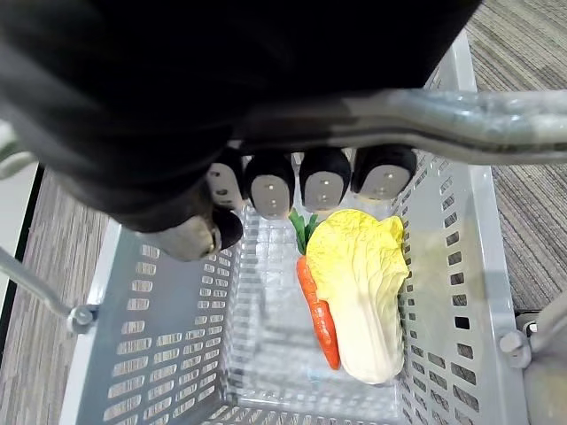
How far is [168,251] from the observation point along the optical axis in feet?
0.296

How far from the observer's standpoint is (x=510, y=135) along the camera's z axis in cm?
6.5

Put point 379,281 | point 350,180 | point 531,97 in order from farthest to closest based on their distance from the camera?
point 379,281
point 350,180
point 531,97

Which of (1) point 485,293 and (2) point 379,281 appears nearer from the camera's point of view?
(1) point 485,293

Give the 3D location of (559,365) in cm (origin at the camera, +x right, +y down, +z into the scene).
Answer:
(11.2, 5.7, 10.2)

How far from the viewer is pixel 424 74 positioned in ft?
0.208

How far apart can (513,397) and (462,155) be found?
0.361 feet

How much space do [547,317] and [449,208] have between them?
0.094 m

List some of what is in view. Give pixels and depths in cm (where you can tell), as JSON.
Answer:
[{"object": "orange carrot", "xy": [317, 310], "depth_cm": 29.7}, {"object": "yellow-white napa cabbage", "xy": [360, 284]}]

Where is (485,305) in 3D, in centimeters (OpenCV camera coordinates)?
(10.2, 4.1, 13.1)

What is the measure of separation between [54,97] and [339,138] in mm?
63

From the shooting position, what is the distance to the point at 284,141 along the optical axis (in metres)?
0.078

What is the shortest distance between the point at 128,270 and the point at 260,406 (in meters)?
0.236

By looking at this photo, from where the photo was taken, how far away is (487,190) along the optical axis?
15.2 cm

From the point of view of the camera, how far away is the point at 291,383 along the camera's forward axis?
1.045 ft

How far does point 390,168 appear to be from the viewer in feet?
0.270

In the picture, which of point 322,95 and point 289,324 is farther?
point 289,324

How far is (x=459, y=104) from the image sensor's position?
0.216ft
